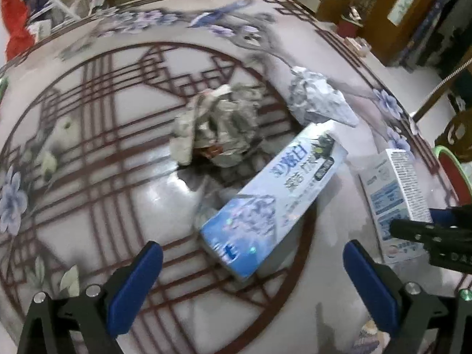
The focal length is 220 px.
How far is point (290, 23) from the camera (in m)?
0.36
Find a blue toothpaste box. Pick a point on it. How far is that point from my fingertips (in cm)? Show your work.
Where the fingertips would meet: at (253, 237), depth ≈ 13.1 cm
Blue toothpaste box: at (244, 232), depth ≈ 15.1 cm
Ahead = object depth - fingertip depth = 15.1 - 13.1 = 2.0 cm
Right of the fingertips ≈ -0.6 cm
Down from the fingertips ≈ 0.2 cm
Straight-line distance = sqrt(ahead^2 + right^2 + down^2) = sqrt(2.0^2 + (-0.6)^2 + 0.2^2) = 2.1 cm
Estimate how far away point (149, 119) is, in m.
0.22
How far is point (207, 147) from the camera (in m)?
0.18
